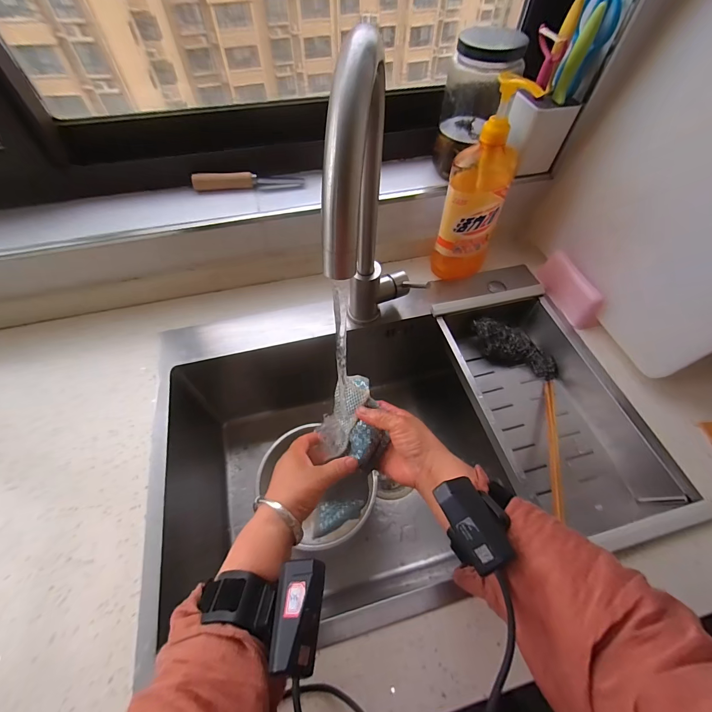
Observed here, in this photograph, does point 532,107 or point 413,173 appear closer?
point 532,107

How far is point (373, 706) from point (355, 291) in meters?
0.461

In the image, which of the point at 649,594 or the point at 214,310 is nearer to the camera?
the point at 649,594

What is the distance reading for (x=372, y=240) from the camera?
428mm

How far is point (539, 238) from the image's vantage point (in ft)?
2.066

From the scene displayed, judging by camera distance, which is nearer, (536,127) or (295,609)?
(295,609)

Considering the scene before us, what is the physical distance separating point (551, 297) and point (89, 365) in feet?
2.450

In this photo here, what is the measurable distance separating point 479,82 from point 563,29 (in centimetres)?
16.3

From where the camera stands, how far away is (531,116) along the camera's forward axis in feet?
1.618

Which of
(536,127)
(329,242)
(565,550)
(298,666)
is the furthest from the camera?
(536,127)

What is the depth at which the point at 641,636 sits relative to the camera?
213mm

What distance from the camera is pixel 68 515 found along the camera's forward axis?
38.3cm

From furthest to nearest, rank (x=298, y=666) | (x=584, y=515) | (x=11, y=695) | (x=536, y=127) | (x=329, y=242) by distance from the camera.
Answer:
(x=536, y=127) > (x=584, y=515) > (x=11, y=695) > (x=298, y=666) > (x=329, y=242)

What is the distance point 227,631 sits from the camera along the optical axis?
0.785 feet

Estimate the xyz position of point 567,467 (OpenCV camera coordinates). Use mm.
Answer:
(309, 162, 488)

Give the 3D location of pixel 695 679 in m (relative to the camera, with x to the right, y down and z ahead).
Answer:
(0.189, 0.180, 0.186)

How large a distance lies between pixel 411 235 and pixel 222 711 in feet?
2.046

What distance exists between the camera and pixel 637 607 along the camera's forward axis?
0.221m

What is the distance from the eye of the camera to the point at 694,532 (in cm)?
38.3

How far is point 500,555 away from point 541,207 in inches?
23.57

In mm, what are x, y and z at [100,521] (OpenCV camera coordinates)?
(-289, 187, 378)

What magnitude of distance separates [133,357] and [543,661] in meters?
0.583

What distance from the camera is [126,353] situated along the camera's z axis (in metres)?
0.509
